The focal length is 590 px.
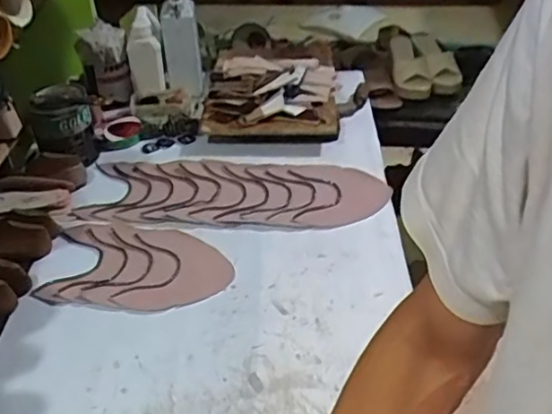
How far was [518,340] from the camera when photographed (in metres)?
0.298

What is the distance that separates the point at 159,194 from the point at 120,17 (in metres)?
0.794

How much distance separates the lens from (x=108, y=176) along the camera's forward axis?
106.3 cm

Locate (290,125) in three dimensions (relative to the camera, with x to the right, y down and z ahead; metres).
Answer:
(0.027, -0.154, 1.122)

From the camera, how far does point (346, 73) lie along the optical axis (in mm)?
1347

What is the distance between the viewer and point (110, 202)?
1005mm

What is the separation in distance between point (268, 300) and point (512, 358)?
54.1 centimetres

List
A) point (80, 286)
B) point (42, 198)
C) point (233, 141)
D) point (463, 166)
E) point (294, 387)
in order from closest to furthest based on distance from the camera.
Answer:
point (463, 166), point (294, 387), point (80, 286), point (42, 198), point (233, 141)

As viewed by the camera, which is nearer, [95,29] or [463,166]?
[463,166]

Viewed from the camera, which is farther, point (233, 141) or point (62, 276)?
point (233, 141)

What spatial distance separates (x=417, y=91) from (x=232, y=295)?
914 mm

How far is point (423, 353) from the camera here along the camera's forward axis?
422 millimetres

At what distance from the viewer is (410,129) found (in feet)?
4.865

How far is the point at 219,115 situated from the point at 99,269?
0.409m

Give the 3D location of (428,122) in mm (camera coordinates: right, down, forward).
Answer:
(380, -210, 1517)

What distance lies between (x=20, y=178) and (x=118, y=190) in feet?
0.554

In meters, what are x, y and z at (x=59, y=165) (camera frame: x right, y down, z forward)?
(-0.375, -0.073, 0.997)

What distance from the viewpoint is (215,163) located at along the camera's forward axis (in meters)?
1.083

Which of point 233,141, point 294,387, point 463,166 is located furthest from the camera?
point 233,141

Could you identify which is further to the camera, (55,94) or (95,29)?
(95,29)

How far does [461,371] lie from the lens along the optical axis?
0.419 meters

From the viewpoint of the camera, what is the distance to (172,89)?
1.246 meters

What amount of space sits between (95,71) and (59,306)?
1.863 ft
